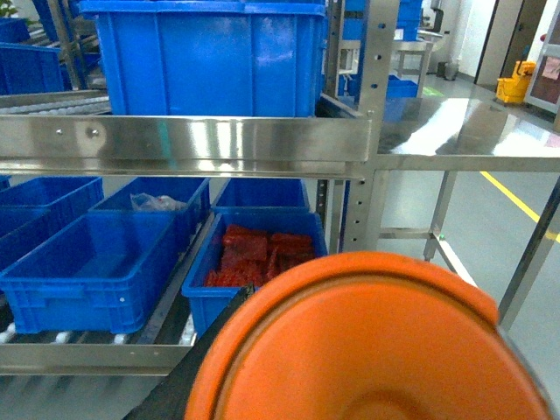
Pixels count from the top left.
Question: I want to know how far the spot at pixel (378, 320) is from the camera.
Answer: The spot at pixel (378, 320) sits about 11.7 centimeters away.

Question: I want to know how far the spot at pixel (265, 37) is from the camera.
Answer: The spot at pixel (265, 37) sits about 50.8 centimeters away.

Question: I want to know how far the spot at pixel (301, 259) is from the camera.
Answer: The spot at pixel (301, 259) sits about 111.0 centimeters away.

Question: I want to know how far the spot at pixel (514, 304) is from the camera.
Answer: The spot at pixel (514, 304) sits about 105.4 centimeters away.

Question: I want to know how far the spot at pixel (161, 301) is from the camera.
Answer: The spot at pixel (161, 301) sits about 99.0 centimeters away.

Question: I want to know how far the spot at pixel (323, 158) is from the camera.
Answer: The spot at pixel (323, 158) sits about 56.8 centimeters away.

